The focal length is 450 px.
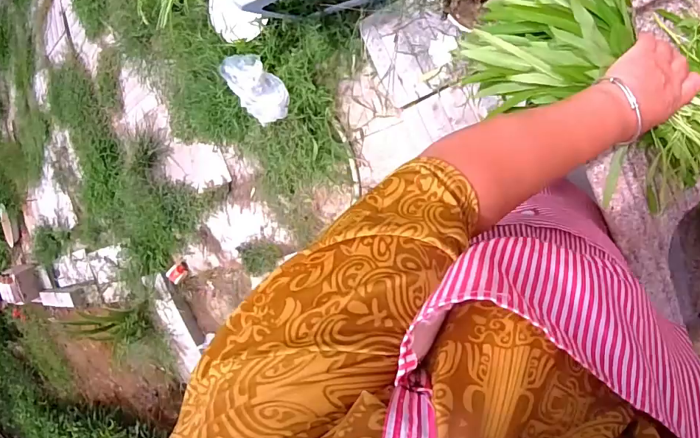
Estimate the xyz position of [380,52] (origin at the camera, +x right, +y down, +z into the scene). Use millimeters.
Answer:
(83, -485, 1262)

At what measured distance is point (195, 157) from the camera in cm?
178.2

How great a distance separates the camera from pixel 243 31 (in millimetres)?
1362

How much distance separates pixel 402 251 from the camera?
0.24 metres

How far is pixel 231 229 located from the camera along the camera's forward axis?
1831 mm

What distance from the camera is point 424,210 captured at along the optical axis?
26.0cm

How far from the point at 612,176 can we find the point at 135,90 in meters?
1.98

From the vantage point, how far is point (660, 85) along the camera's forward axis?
1.106ft

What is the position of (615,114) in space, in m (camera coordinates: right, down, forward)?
(0.228, -0.086, 0.333)

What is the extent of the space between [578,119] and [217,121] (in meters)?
1.49

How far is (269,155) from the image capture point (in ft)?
5.21

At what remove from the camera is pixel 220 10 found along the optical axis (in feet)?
4.52

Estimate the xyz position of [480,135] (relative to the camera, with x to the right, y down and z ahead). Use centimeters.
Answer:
(9.1, -5.8, 30.3)

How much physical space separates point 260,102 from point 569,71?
1.20m

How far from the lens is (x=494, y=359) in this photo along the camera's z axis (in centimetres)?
20.0

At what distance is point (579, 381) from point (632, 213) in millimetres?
339
